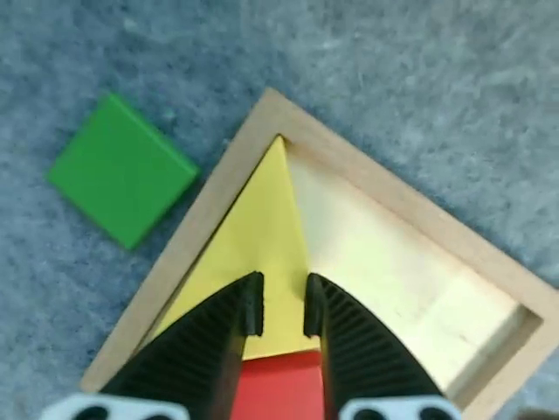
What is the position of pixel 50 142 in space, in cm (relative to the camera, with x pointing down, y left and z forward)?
(-2.2, 7.9, 13.0)

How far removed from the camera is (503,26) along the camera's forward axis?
0.12m

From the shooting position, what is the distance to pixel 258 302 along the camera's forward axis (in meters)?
0.12

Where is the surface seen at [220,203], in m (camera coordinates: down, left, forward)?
(-0.002, 0.021, 0.123)

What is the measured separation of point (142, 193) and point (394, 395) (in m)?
0.09

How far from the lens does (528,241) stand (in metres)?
0.13

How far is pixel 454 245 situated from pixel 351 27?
0.243ft

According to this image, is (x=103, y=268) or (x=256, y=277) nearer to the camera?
(x=256, y=277)

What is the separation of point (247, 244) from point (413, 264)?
5.5 centimetres

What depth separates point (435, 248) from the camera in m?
0.13

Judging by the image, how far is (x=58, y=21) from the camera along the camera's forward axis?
12.3 cm

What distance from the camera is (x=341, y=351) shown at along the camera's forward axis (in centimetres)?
9.1

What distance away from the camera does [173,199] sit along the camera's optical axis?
124 millimetres

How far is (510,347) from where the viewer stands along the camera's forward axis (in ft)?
0.43

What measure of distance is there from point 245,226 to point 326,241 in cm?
2.7

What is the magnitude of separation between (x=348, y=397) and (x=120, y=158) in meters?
0.09

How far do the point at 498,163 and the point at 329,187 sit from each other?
5.4cm

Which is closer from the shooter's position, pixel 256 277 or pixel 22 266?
pixel 256 277

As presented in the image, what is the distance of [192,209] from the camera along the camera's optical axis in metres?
0.12

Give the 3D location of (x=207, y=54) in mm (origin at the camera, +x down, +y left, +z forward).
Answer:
(-48, 25, 123)
